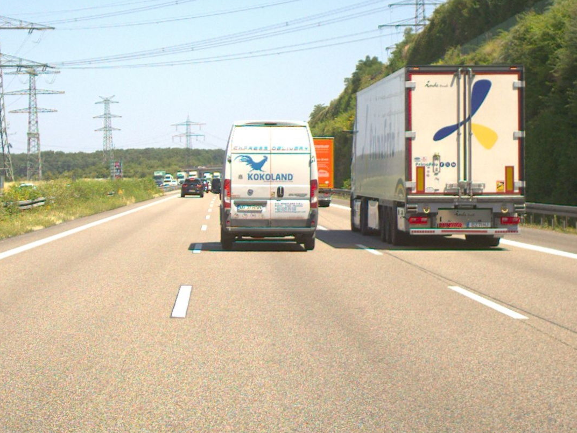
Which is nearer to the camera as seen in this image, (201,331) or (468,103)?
(201,331)

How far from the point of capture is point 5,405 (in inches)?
478

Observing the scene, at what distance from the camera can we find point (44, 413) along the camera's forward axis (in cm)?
1176

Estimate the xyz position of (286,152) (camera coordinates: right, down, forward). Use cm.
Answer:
(-4, -128, 3755)

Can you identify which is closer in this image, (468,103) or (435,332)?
(435,332)

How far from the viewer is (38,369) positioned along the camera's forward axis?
14.4m

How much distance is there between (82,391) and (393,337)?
5264mm

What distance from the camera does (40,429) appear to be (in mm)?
11009

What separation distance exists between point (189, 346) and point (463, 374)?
310cm

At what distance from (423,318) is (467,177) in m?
19.3

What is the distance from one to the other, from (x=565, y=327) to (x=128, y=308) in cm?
511

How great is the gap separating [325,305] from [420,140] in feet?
61.3

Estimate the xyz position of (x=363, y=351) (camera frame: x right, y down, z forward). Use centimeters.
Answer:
(65, 116, 1601)

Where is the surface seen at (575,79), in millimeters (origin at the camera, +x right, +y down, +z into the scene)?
(11252, -5321, 72969)

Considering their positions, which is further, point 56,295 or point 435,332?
point 56,295

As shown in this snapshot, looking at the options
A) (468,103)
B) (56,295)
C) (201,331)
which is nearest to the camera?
(201,331)

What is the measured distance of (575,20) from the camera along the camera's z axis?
77.4 metres

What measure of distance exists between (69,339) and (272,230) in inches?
807

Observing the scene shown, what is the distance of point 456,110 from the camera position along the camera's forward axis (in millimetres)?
39098

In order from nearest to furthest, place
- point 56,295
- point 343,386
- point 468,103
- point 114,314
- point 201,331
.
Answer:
point 343,386 → point 201,331 → point 114,314 → point 56,295 → point 468,103

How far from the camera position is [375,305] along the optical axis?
21.9 metres

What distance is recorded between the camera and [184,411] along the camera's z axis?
11.9 meters

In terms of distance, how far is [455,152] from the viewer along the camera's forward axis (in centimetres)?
3910
